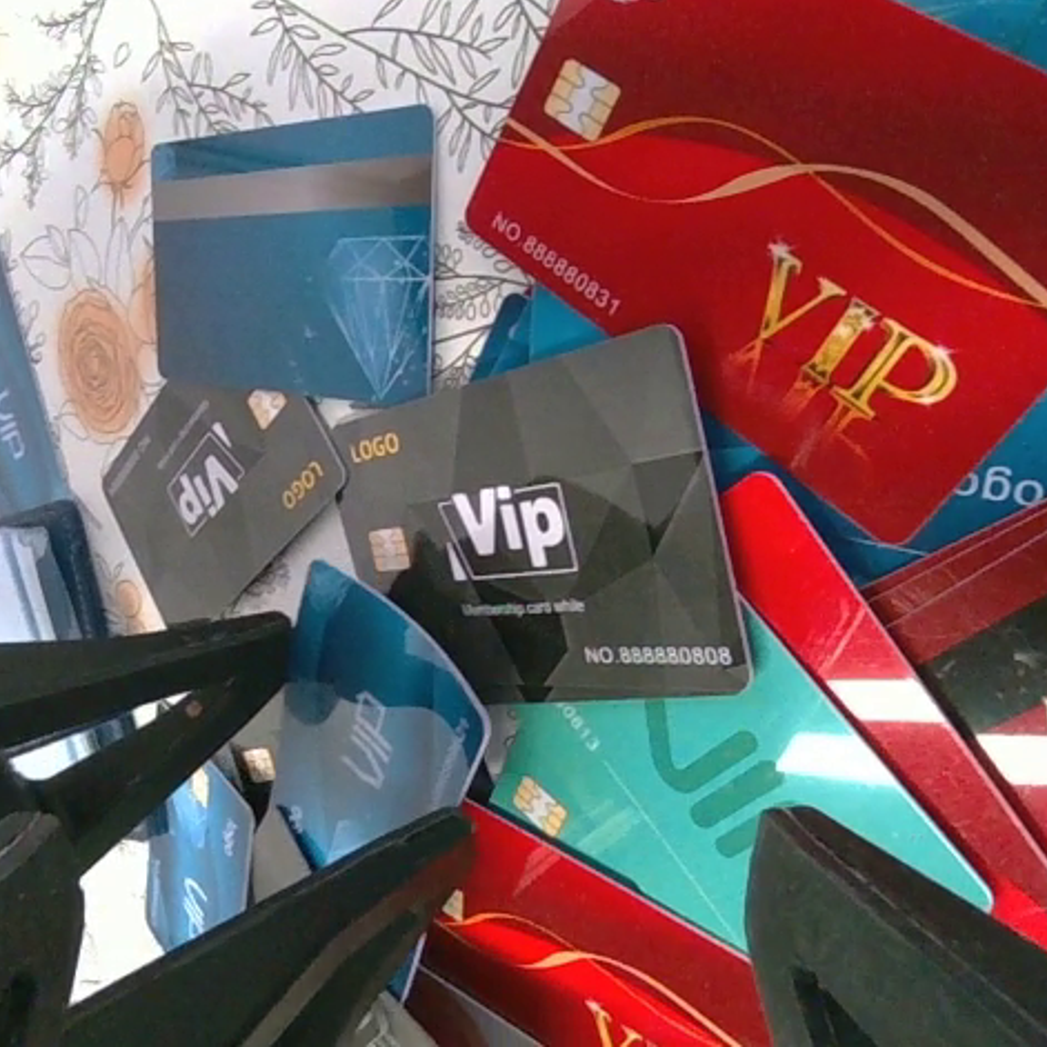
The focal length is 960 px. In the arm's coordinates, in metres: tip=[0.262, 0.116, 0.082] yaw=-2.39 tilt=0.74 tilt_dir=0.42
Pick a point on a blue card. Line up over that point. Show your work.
Blue card: at (292, 203)
Spot straight below the gripper: (709, 674)
Gap right in the image ≈ -0.095 m
Gap up in the image ≈ 0.075 m
Image right, in the arm's axes = (cos(yaw), sin(yaw)) = (cos(-2.39), sin(-2.39)) = (-0.731, -0.683)
Image up, in the arm's axes = (-sin(yaw), cos(yaw)) = (0.683, -0.731)
Move = gap right · image right + gap up · image up = -0.095 · (-0.731, -0.683) + 0.075 · (0.683, -0.731) = (0.121, 0.010) m
Goal = tip + move = (0.262, 0.116) + (0.121, 0.010) = (0.383, 0.126) m
Distance to move = √(0.121² + 0.010²) = 0.121 m
Lined up before the move (within 0.02 m)? 0.121 ≥ 0.02, so no
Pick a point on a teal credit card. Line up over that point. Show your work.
Teal credit card: at (645, 781)
Spot straight below the gripper: (709, 674)
Gap right in the image ≈ -0.013 m
Gap up in the image ≈ -0.024 m
Image right, in the arm's axes = (cos(yaw), sin(yaw)) = (cos(-2.39), sin(-2.39)) = (-0.731, -0.683)
Image up, in the arm's axes = (-sin(yaw), cos(yaw)) = (0.683, -0.731)
Move = gap right · image right + gap up · image up = -0.013 · (-0.731, -0.683) + (-0.024) · (0.683, -0.731) = (-0.007, 0.026) m
Goal = tip + move = (0.262, 0.116) + (-0.007, 0.026) = (0.255, 0.142) m
Distance to move = √((-0.007)² + 0.026²) = 0.027 m
Lined up before the move (within 0.02 m)? 0.027 ≥ 0.02, so no
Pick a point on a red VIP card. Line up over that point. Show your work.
Red VIP card: at (790, 178)
Spot straight below the gripper: (709, 674)
Gap right in the image ≈ 0.006 m
Gap up in the image ≈ 0.070 m
Image right, in the arm's axes = (cos(yaw), sin(yaw)) = (cos(-2.39), sin(-2.39)) = (-0.731, -0.683)
Image up, in the arm's axes = (-sin(yaw), cos(yaw)) = (0.683, -0.731)
Move = gap right · image right + gap up · image up = 0.006 · (-0.731, -0.683) + 0.070 · (0.683, -0.731) = (0.043, -0.055) m
Goal = tip + move = (0.262, 0.116) + (0.043, -0.055) = (0.305, 0.061) m
Distance to move = √(0.043² + (-0.055)²) = 0.070 m
Lined up before the move (within 0.02 m)? 0.070 ≥ 0.02, so no
